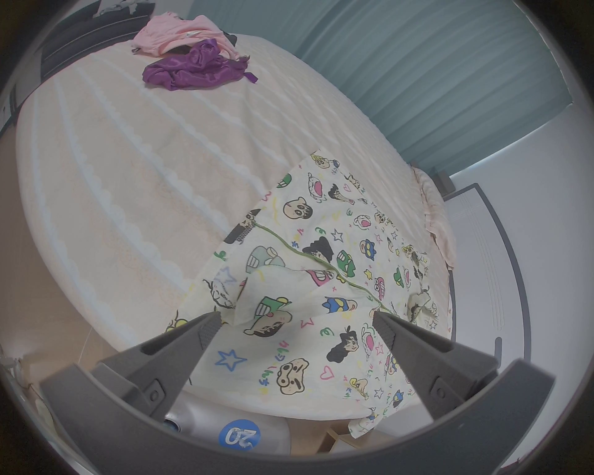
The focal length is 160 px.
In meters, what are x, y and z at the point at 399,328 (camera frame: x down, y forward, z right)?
(0.044, 0.063, 0.050)

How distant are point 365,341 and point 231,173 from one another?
1.102ft

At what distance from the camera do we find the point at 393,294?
12.18 inches

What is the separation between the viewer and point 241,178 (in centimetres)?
21.0

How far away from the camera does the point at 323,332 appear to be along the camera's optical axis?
0.635ft

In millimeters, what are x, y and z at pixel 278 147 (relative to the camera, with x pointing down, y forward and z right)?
(-166, 273, -33)

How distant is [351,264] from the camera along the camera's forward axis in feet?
0.882

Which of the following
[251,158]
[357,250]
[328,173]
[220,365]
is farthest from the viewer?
[328,173]

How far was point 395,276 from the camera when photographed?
0.327 meters

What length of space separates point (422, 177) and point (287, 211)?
1.253m

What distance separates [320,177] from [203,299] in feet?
0.918

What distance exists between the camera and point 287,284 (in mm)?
194

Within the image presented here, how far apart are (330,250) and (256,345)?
163 millimetres

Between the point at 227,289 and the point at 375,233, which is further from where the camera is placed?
the point at 375,233

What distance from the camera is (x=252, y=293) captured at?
0.167m

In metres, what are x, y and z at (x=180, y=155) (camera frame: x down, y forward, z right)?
(-0.110, 0.172, -0.155)

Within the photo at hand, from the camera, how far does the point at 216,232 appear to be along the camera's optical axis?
0.553 feet

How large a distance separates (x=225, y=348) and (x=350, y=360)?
7.25 inches

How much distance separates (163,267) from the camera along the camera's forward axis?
0.128 meters

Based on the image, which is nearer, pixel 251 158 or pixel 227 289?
pixel 227 289

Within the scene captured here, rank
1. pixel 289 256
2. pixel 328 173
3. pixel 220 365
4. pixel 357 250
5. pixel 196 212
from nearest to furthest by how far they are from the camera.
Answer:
1. pixel 220 365
2. pixel 196 212
3. pixel 289 256
4. pixel 357 250
5. pixel 328 173

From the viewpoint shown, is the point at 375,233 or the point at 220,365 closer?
the point at 220,365

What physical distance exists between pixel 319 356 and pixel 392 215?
444mm
